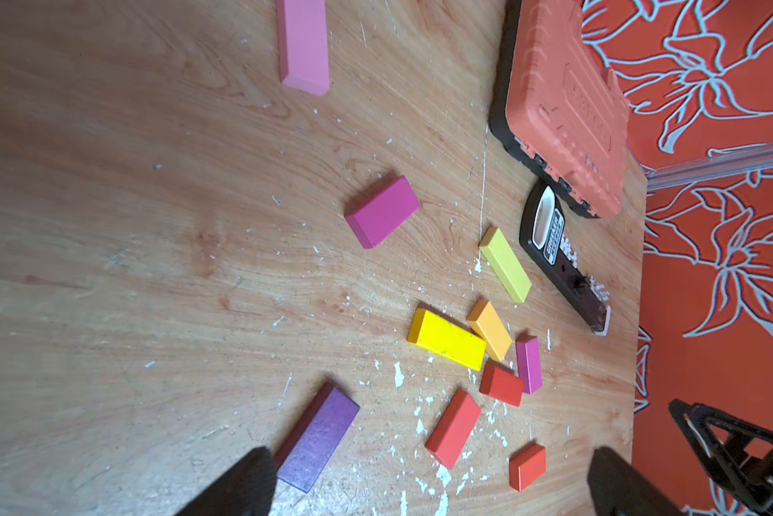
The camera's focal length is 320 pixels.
Should the hand be moved left or right to match up with the purple block? Tell me briefly.
Answer: I'm going with left.
Give me the depth of the purple block. Tell me briefly.
Answer: Roughly 21.6 centimetres from the viewpoint.
